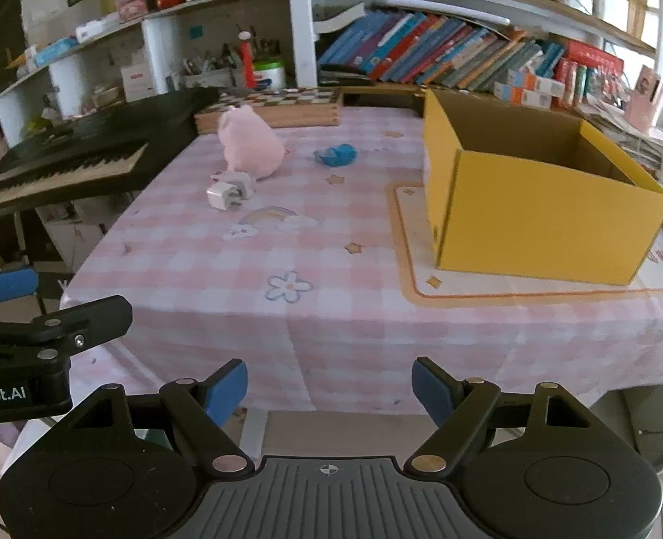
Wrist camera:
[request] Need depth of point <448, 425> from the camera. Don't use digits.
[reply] seven centimetres
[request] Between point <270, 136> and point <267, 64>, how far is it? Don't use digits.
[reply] forty-five centimetres
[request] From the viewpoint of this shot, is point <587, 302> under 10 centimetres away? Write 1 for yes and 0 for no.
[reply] 0
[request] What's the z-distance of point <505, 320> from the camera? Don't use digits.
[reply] twenty-six centimetres
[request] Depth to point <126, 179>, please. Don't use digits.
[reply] fifty-two centimetres
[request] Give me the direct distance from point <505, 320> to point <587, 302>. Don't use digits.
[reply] ten centimetres
